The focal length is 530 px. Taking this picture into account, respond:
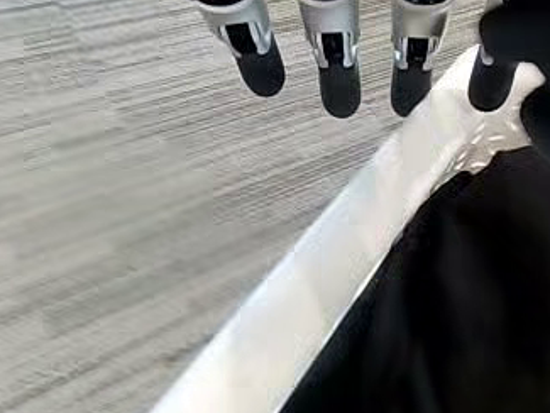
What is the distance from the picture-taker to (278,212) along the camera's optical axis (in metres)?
0.755

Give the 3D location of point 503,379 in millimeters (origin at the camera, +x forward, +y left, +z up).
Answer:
(160, -72, -55)

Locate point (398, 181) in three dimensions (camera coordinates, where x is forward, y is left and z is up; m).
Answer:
(0.141, -0.033, 0.007)

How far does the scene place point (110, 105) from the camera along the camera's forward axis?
80.2 cm

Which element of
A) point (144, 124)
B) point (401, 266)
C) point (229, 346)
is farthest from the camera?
point (144, 124)

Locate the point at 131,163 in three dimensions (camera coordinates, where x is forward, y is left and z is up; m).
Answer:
(0.764, 0.188, 0.061)

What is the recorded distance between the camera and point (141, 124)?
794 mm

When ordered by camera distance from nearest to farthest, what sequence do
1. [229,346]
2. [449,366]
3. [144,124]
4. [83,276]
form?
[229,346], [449,366], [83,276], [144,124]

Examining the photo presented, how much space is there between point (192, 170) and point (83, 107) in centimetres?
17.2

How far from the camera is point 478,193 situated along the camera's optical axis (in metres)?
0.183

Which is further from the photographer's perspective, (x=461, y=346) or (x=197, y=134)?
(x=197, y=134)

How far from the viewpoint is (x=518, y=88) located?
0.156 meters

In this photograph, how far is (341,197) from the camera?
0.135m

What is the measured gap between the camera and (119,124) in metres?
0.789

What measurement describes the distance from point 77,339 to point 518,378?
1.913 ft

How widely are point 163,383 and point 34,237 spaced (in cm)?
23.3

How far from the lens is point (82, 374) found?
2.105ft

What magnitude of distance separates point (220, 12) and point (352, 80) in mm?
55

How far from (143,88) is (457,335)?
0.729 metres

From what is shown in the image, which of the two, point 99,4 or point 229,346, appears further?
point 99,4

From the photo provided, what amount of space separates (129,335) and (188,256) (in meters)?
0.112

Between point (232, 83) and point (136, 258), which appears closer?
point (136, 258)

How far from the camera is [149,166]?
765mm
